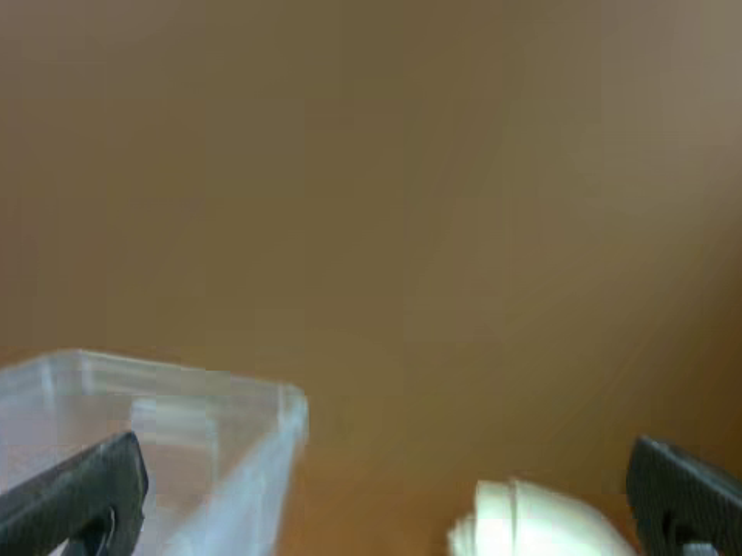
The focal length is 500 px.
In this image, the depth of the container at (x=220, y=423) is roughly 486 millimetres.
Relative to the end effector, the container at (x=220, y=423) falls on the left.
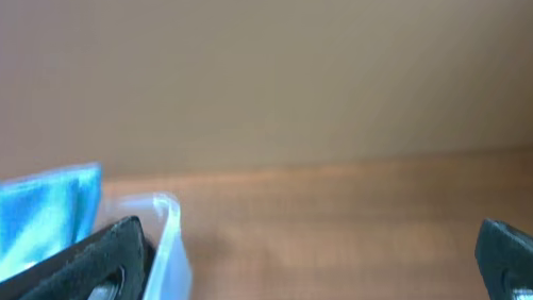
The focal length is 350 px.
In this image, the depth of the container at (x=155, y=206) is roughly 401 millimetres.
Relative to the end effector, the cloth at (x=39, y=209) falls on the left.
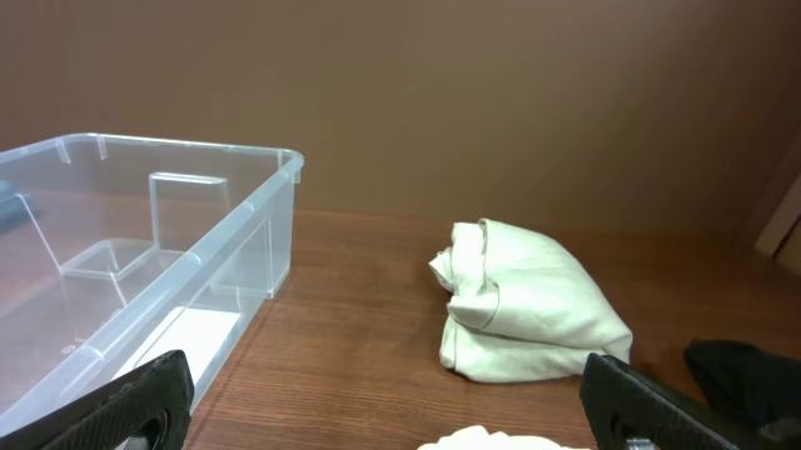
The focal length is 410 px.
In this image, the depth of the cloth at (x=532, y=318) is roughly 327 millimetres.
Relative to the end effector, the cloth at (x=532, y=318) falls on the right.
